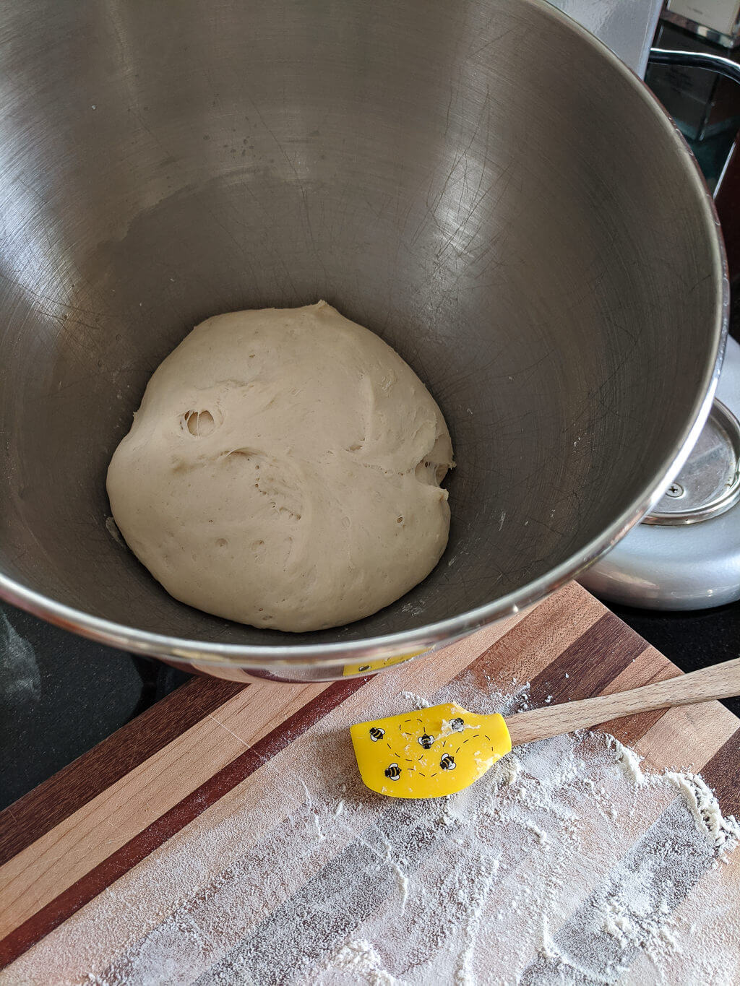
**Test: the spatula head width greater than 1.2 in? Yes or no?**
Yes.

**Tell me how far it is between the spatula head at column 428, row 750 and the bread dough ball at column 285, row 470. (Unit: inches)**
~6.7 in

**Tell me how long the spatula head is, end to end. (Unit: inches)**
About 3.2 in, I think.

**How wide is the bread dough ball from the gripper's point of view? (Unit: inches)**
I'd say 6.9 in.

